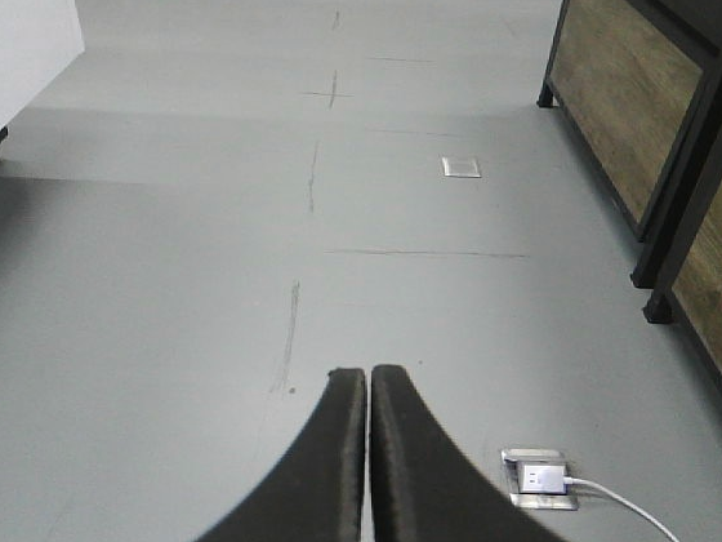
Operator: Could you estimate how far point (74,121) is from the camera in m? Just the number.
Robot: 2.19
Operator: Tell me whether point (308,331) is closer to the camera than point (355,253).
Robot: yes
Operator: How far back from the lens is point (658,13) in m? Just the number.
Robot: 1.47
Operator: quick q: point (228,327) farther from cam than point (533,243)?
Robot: no
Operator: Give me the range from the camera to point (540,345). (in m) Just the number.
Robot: 1.44
